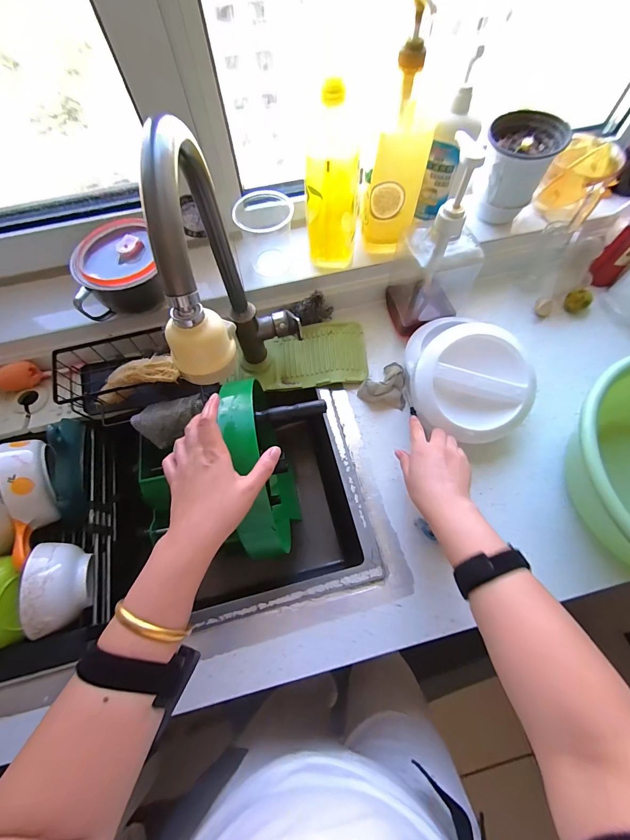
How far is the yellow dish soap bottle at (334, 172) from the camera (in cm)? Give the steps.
Opposite edges: (332, 76), (331, 269)
Physical span ≈ 30.2 cm
Span in the image = √((332 - 331)² + (269 - 76)²) = 193 px
Focal length ≈ 330 px
Depth = focal length × physical span / span in the image = 330 × 30.2 / 193 = 51.6 cm
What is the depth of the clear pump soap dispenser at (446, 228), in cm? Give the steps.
Opposite edges: (456, 133), (417, 328)
Physical span ≈ 31.2 cm
Span in the image = √((456 - 417)² + (328 - 133)²) = 199 px
Depth = focal length × physical span / span in the image = 330 × 31.2 / 199 = 51.7 cm
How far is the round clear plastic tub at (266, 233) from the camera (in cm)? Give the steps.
Opposite edges: (263, 190), (264, 277)
Physical span ≈ 15.5 cm
Span in the image = √((264 - 263)² + (277 - 190)²) = 87 px
Depth = focal length × physical span / span in the image = 330 × 15.5 / 87 = 58.8 cm
